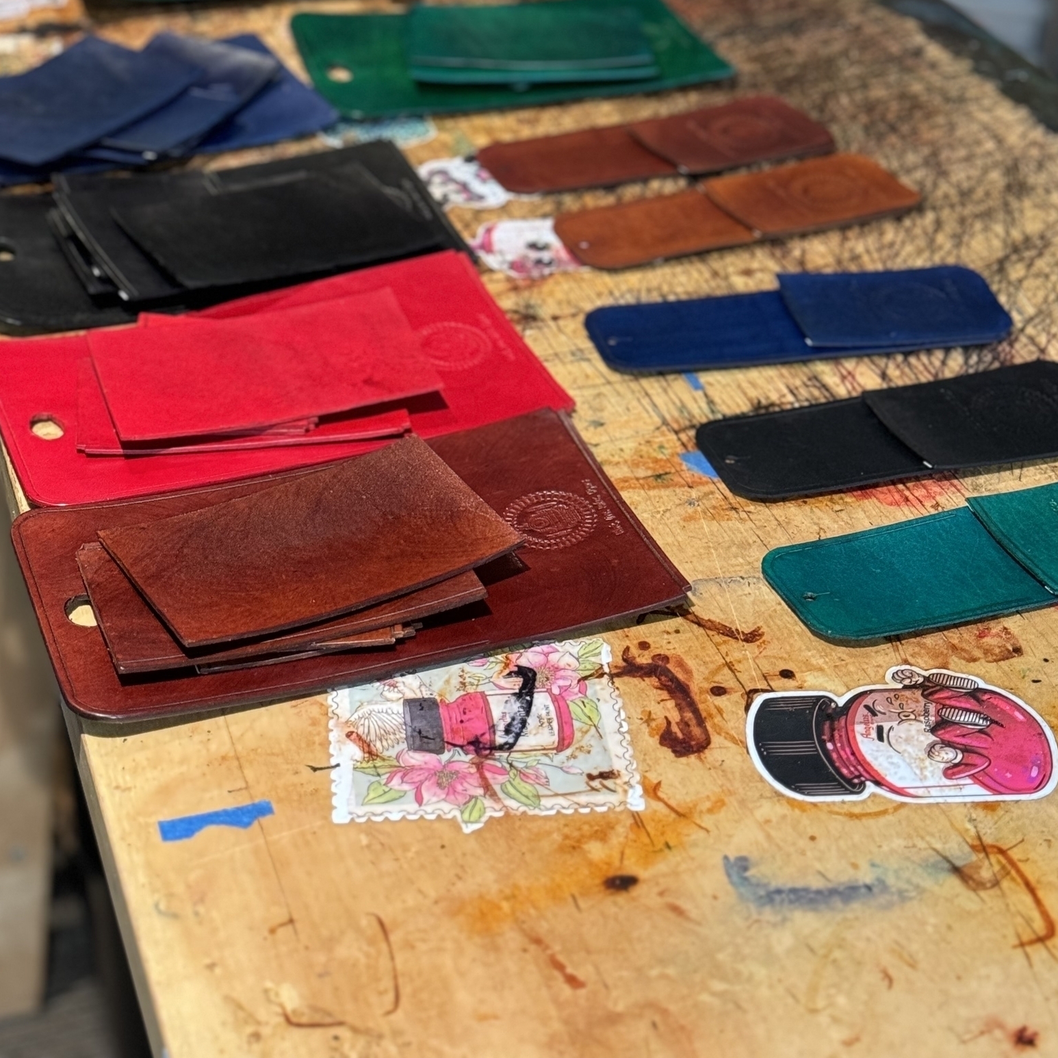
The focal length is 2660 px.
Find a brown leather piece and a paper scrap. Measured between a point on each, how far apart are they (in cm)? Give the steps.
Brown leather piece: at (518, 607), depth ~ 99.3 cm
Paper scrap: at (485, 742), depth ~ 94.8 cm
Offset across the image ~ 4.3 cm
Depth offset = 99.3 - 94.8 = 4.5 cm
Distance = sqrt(offset across the image**2 + depth offset**2) = sqrt(4.3**2 + 4.5**2) = 6.2 cm
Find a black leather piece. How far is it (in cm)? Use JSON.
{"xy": [107, 249], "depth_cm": 118.7}
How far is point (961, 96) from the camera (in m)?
1.398
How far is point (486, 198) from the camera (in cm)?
127.9
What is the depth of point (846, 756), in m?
0.941
